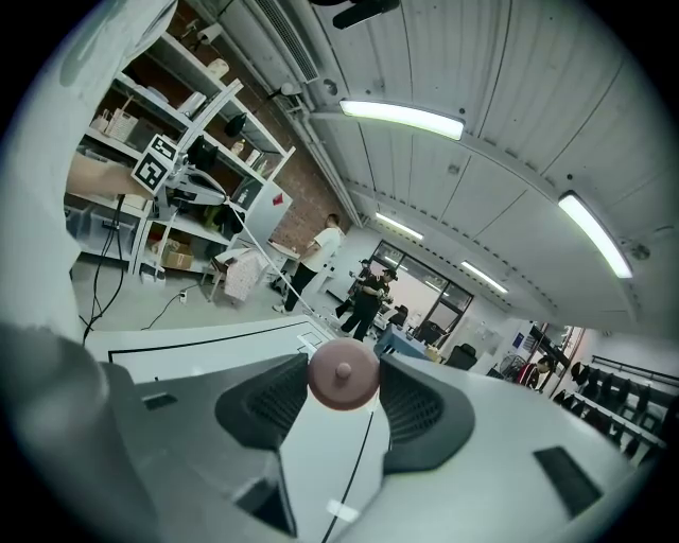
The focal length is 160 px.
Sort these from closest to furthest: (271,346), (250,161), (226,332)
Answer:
(226,332)
(271,346)
(250,161)

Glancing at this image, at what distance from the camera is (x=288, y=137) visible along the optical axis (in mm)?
2014

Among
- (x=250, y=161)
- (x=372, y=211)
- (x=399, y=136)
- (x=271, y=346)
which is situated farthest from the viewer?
(x=372, y=211)

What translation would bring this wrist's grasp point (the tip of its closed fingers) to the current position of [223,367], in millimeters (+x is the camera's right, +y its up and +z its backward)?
(-257, -150, -169)

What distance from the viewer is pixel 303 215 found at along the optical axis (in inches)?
132.87

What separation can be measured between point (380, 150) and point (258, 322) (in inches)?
108.07

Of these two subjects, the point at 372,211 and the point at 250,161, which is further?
the point at 372,211

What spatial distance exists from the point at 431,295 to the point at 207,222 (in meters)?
5.396

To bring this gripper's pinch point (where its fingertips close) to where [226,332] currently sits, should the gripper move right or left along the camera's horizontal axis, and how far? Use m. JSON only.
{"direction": "left", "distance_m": 0.314}

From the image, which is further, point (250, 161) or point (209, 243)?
point (209, 243)

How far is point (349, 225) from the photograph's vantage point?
208.90 inches

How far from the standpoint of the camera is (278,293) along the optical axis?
2.913m

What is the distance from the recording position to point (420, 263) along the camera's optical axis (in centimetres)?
463.4

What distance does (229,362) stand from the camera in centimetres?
30.0

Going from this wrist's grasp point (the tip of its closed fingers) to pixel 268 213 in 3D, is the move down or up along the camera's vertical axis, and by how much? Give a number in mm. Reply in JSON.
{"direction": "up", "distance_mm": 896}

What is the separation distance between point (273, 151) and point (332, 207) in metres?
2.477

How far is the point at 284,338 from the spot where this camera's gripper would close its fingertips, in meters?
0.494

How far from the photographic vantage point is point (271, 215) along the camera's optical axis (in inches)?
80.02

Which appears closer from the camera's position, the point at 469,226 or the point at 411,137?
the point at 411,137

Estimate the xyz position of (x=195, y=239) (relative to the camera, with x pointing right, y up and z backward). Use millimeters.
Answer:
(-2023, 501, -1712)

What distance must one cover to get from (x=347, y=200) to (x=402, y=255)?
236.6 centimetres

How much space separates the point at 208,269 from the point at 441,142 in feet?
10.248

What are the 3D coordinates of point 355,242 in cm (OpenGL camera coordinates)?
(43.0, 110.9, -525.7)

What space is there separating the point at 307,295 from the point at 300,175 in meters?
2.716

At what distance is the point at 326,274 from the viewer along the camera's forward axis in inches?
182.97

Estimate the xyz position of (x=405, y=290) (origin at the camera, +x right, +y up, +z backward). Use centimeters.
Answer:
(194.3, -45.0, -476.2)

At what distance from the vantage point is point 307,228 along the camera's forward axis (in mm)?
3702
